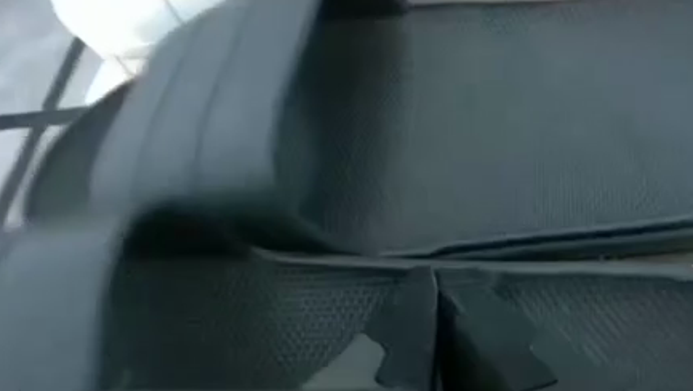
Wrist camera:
the surface at (375, 140) z distance from camera = 14 centimetres
the surface at (679, 80) observed depth = 12 centimetres
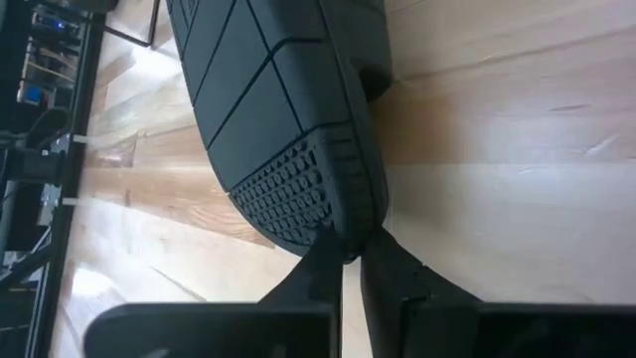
the surface at (318, 51) z distance from camera = 10 centimetres
the surface at (237, 277) observed depth = 19 centimetres
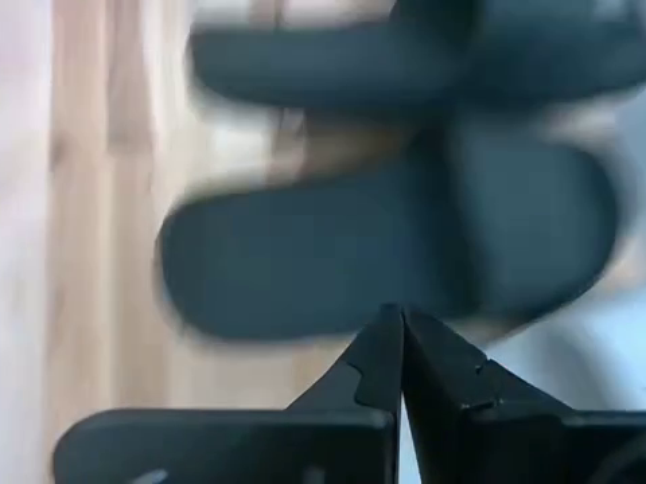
the surface at (31, 358) z distance from camera = 33 centimetres
the surface at (261, 101) observed depth = 20 centimetres
